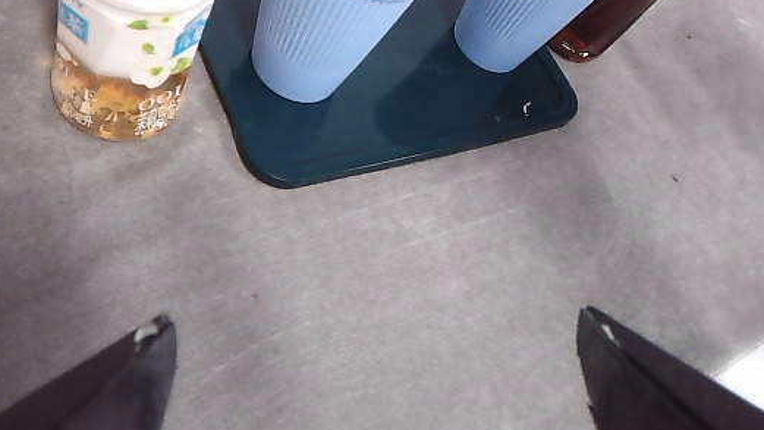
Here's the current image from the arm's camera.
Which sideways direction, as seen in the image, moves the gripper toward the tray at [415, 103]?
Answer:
right
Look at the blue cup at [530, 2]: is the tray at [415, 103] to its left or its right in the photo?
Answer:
left
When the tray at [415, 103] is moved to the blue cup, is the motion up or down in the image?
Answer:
up
